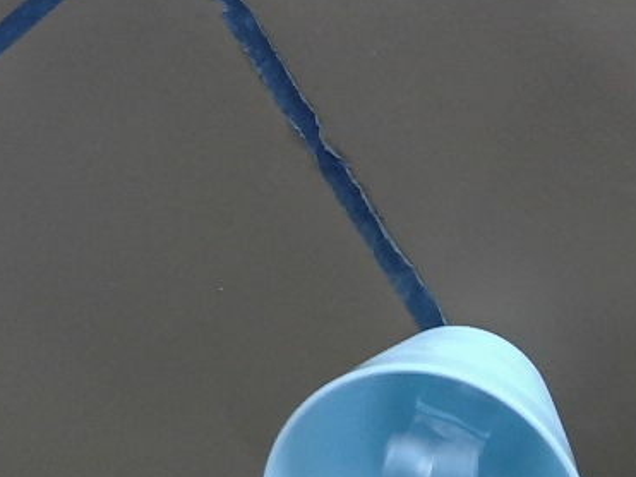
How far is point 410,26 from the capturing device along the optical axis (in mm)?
252

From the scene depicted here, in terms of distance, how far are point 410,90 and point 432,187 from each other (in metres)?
0.033

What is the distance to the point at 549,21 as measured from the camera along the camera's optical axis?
0.240 m

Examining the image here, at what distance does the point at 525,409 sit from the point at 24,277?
20.5 cm

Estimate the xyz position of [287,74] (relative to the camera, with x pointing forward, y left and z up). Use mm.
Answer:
(266, 10, 56)

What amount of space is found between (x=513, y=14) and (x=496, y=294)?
0.291ft

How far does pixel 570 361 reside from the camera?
25.1cm

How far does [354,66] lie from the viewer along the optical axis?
260 mm

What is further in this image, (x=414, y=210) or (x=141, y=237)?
(x=141, y=237)

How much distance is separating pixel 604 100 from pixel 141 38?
15.9 centimetres

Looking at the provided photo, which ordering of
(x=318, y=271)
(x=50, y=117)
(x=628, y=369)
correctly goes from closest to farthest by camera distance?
(x=628, y=369) < (x=318, y=271) < (x=50, y=117)

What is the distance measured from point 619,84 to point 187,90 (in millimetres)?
144

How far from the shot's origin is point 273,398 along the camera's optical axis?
282mm

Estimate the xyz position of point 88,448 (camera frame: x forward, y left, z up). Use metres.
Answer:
(0.307, 0.086, -0.079)

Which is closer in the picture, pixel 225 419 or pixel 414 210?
pixel 414 210

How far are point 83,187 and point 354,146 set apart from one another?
10.4 cm

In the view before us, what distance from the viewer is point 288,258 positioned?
0.274 meters

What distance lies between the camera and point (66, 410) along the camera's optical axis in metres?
0.308

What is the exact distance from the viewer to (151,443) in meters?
0.298

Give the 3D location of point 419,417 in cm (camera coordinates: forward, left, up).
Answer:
(25.8, -3.2, -5.7)

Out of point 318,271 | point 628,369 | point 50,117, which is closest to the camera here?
point 628,369

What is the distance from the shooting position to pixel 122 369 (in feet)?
0.979
